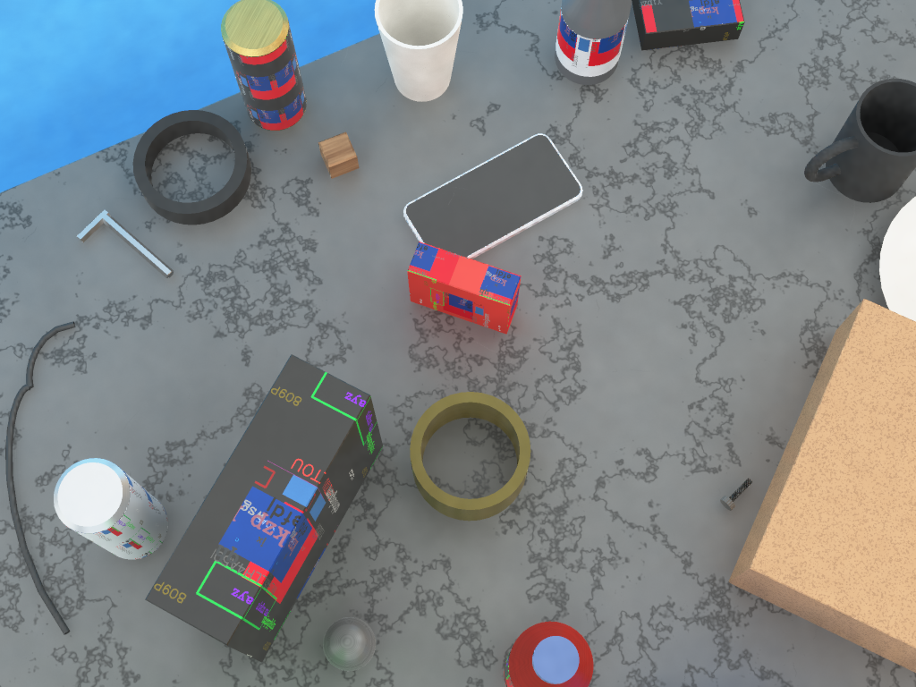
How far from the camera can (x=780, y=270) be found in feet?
3.611

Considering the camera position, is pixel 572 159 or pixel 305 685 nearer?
pixel 305 685

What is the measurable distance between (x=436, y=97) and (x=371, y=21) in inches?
12.99

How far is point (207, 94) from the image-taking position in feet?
4.662

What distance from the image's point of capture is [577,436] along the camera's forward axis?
3.471 feet

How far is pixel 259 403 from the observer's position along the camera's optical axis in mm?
1066

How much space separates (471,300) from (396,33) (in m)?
0.253

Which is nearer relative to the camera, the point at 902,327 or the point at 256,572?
the point at 256,572

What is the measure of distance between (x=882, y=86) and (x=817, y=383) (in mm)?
245

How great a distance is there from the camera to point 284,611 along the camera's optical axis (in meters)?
0.988

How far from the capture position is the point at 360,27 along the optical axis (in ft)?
4.721

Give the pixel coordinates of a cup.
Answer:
(419,28)

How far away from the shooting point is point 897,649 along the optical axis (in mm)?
960

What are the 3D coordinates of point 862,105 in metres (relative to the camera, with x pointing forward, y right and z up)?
(1.076, 0.332, 0.196)

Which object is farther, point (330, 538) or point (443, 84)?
point (443, 84)

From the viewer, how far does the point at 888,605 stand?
93.8 cm

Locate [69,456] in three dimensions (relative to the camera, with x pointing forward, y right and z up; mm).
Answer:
(1053, -312, -91)

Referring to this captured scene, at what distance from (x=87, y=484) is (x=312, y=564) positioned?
189 millimetres
